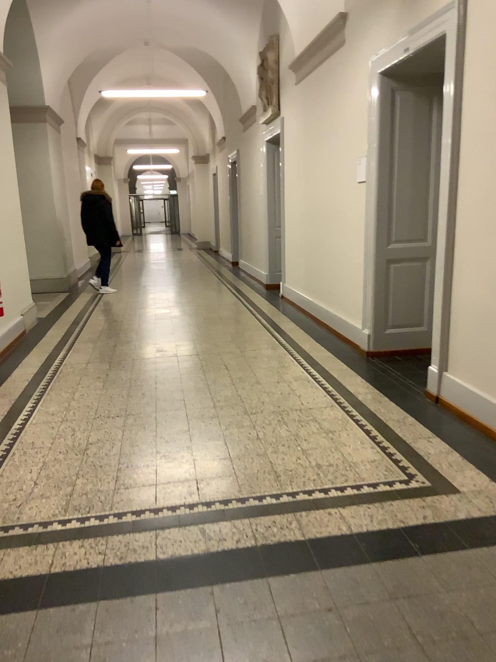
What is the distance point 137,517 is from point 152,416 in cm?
120

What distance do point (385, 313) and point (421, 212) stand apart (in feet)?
2.98

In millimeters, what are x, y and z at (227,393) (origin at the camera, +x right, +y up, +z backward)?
(-143, -507, -3994)

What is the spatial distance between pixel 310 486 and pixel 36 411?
2.07m

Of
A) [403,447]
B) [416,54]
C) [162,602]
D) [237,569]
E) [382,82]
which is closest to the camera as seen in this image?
[162,602]

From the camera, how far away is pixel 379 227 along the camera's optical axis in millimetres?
4605

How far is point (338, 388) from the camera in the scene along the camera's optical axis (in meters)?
4.05

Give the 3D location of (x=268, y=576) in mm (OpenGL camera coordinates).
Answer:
(80, -924, -1997)

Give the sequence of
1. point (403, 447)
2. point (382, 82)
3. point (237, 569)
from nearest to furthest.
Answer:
point (237, 569) < point (403, 447) < point (382, 82)

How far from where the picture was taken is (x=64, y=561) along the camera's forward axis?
6.97ft

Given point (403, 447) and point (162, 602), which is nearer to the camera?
point (162, 602)

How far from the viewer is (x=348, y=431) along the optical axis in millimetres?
3264

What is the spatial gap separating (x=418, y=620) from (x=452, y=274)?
2.30 m

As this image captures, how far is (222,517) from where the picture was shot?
239 centimetres

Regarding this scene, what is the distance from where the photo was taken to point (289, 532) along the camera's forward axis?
227 centimetres

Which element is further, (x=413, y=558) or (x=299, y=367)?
(x=299, y=367)

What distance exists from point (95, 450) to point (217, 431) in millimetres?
712

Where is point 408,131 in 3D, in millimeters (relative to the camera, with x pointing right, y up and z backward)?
(1329, 1579, -4500)

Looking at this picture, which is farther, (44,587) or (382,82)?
(382,82)

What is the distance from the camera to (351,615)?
1.80 m

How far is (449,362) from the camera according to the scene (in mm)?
3621

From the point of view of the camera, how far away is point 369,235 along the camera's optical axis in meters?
4.61

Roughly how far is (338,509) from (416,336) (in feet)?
9.10
